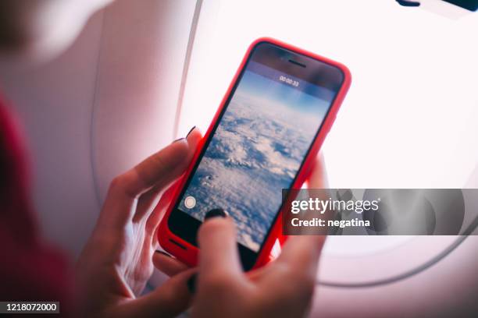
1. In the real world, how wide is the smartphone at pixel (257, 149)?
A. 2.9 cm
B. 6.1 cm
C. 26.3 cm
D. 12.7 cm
B.
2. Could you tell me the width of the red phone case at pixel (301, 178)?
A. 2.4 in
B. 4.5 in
A.
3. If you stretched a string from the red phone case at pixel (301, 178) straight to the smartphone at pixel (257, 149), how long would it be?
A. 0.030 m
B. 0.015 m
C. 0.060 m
A.
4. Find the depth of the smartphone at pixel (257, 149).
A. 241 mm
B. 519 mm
A.
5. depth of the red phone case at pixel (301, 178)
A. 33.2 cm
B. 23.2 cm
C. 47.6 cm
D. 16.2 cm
B.
